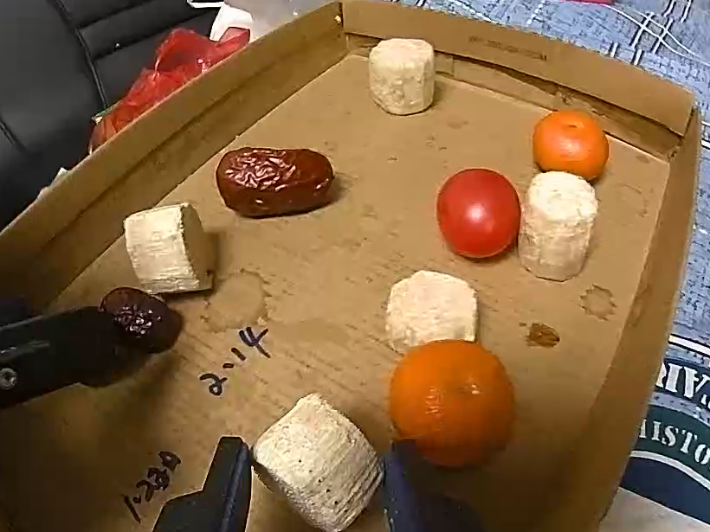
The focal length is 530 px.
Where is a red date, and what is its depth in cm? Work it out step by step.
Position in the image: (276, 180)
Edges: (216, 183), (334, 183)
Span in pixels = 334 − 216 = 118 px
Physical span ≈ 4.5 cm
Depth = focal length × physical span / span in pixels = 530 × 4.5 / 118 = 20.2 cm
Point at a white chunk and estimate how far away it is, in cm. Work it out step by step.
Position in the image: (317, 462)
Edges: (277, 420), (366, 509)
Span in pixels = √((366 − 277)² + (509 − 420)²) = 126 px
Physical span ≈ 2.9 cm
Depth = focal length × physical span / span in pixels = 530 × 2.9 / 126 = 12.2 cm
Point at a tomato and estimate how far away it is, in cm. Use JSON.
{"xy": [476, 212], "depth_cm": 16.7}
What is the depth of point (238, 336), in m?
0.176
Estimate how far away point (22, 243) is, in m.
0.185
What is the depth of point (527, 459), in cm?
13.9
